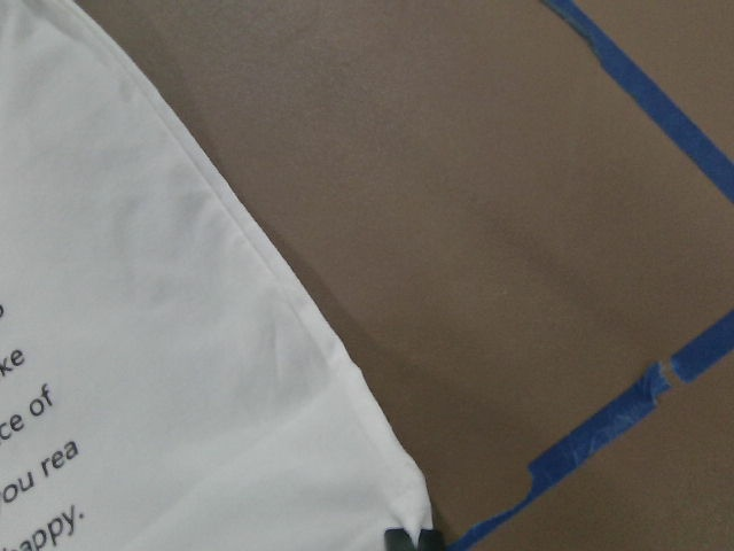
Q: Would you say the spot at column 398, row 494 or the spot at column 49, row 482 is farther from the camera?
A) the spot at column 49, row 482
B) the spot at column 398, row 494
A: A
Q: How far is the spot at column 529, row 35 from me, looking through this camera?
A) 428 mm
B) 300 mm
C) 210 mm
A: C
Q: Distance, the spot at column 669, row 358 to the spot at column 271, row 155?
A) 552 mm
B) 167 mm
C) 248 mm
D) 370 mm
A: B
